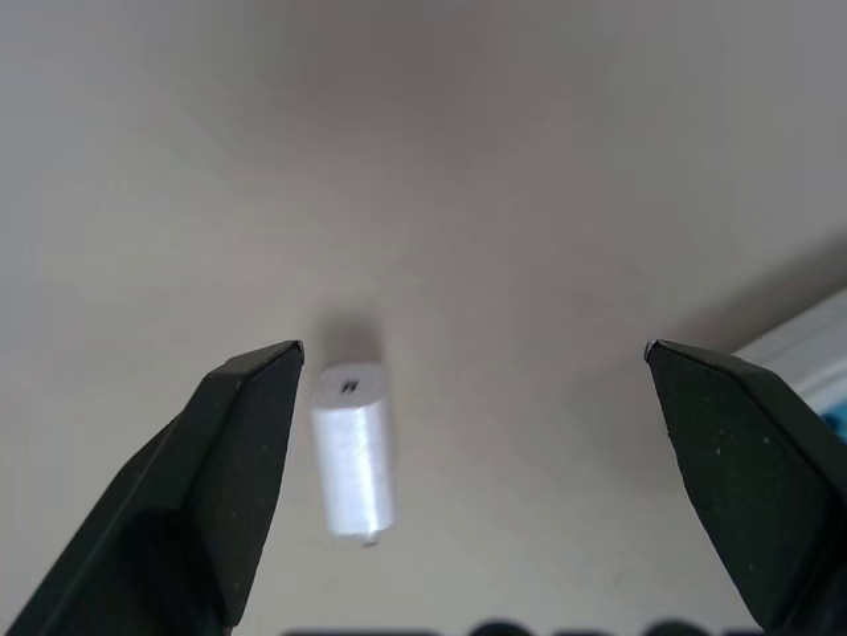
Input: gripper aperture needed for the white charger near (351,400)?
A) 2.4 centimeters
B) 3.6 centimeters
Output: A)
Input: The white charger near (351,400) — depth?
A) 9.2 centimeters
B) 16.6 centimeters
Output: B)
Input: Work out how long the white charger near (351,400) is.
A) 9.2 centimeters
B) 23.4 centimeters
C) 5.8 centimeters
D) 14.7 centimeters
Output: C)
